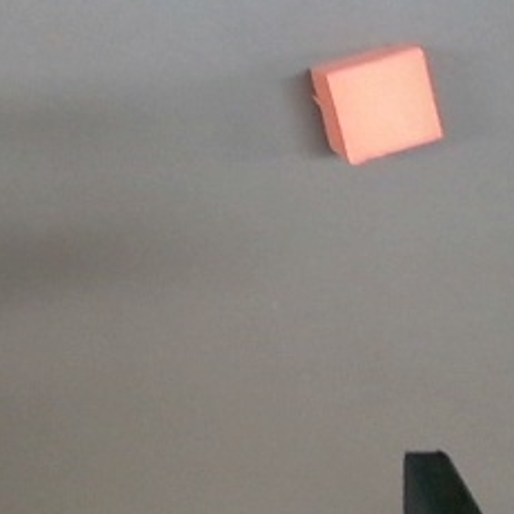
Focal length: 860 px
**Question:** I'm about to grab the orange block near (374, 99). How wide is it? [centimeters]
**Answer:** 6.8 centimeters.

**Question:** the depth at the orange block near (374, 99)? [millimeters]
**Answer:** 531 millimeters.

